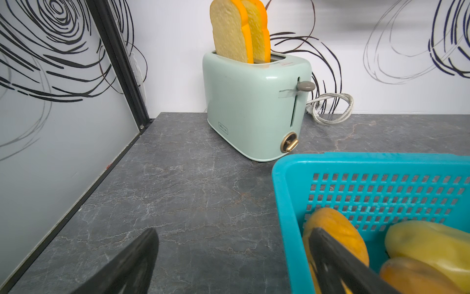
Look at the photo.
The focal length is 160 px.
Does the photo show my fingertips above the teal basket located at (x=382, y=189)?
no
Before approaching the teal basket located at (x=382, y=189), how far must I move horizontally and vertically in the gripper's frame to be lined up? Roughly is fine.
17 cm to the right and 4 cm down
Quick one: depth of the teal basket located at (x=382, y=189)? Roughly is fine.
19 cm
